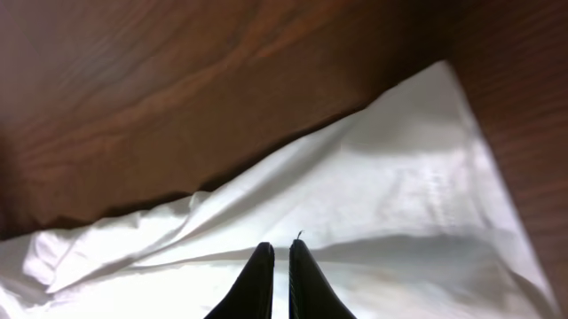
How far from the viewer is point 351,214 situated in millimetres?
165

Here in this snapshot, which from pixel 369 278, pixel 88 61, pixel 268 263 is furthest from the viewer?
pixel 88 61

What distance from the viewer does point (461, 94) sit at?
14.0cm

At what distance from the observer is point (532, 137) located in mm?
132

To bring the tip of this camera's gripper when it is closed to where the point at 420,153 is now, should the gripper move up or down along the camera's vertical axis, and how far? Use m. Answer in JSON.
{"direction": "up", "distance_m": 0.037}

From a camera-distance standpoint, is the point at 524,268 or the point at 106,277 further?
the point at 106,277

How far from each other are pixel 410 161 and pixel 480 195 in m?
0.04

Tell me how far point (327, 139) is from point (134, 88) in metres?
0.18

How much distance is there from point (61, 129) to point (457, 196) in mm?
367

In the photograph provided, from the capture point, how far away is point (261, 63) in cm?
18.7

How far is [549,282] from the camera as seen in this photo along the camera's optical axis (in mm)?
139

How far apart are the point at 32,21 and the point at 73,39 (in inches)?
2.72

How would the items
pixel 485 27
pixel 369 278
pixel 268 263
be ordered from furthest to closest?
pixel 369 278 → pixel 485 27 → pixel 268 263

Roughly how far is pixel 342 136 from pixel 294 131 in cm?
3.6

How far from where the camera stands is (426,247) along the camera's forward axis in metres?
0.16

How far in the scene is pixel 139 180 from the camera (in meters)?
0.26

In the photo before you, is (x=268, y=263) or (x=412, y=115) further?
(x=412, y=115)

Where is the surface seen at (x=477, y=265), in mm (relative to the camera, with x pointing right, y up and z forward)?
(102, -56, 148)

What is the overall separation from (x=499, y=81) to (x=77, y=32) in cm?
32.9

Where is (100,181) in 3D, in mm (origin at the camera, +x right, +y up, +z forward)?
(-184, -23, 291)

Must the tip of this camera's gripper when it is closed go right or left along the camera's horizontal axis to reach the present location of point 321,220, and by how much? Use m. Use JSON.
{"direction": "right", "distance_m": 0.024}

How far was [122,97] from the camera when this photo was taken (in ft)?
0.83

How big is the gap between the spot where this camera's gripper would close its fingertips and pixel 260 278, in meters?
0.03

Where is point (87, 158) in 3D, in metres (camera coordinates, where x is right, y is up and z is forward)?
(-0.199, 0.000, 0.294)

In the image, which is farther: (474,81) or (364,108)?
(364,108)

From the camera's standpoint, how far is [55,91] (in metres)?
0.30

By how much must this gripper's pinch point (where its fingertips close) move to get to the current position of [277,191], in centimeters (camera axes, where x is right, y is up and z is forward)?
(-0.2, 1.4, 8.0)
